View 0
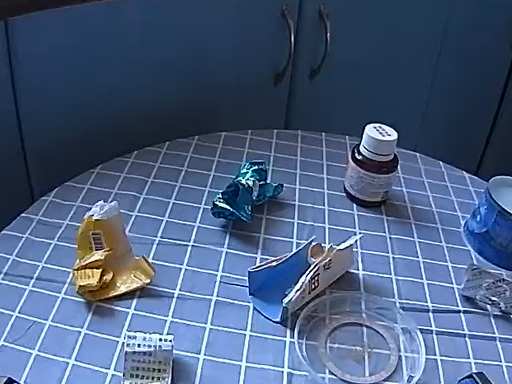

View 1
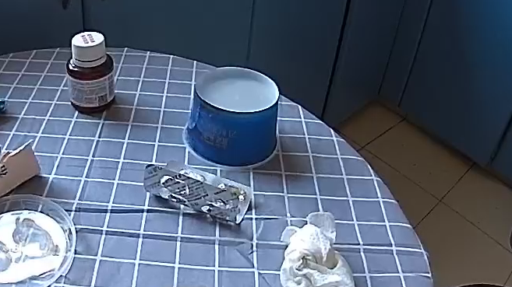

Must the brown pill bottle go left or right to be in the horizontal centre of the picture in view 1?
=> right
